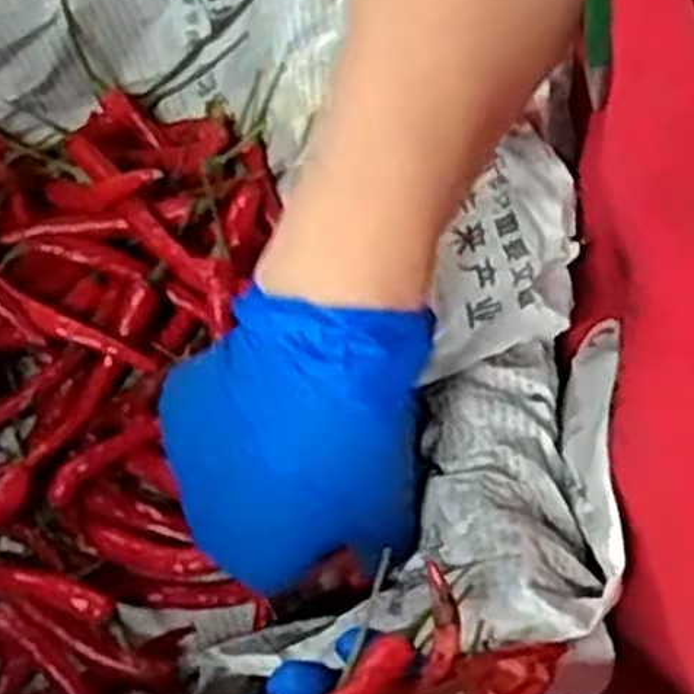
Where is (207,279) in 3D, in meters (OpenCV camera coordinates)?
(-0.053, -0.026, 0.462)

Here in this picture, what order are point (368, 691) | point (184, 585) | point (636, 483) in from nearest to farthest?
point (368, 691) < point (636, 483) < point (184, 585)

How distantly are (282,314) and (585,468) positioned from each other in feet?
0.359

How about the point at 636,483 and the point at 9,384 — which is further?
the point at 9,384

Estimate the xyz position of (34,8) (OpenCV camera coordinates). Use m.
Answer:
(-0.122, -0.133, 0.481)

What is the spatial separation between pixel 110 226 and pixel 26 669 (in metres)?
0.175

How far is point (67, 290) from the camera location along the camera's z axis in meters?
0.481

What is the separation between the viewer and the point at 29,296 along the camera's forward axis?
47.4 cm

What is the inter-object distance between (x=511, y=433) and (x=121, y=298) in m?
0.171

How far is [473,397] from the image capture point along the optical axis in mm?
398

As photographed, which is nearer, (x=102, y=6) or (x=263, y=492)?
(x=263, y=492)

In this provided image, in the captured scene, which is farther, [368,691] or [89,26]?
[89,26]

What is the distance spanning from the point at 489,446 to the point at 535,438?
0.016 meters

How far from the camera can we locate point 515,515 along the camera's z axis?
0.364m

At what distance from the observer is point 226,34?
19.63 inches

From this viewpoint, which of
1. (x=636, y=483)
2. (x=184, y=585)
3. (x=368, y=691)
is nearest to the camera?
(x=368, y=691)

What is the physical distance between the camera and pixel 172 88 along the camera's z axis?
531mm

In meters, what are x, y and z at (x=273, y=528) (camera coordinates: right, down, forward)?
(-0.022, 0.056, 0.361)

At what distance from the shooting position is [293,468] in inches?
13.58

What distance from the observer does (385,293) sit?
1.108 ft

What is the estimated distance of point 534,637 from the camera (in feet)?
1.101

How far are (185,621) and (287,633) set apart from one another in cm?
7.7

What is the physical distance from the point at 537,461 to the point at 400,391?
6.7 centimetres
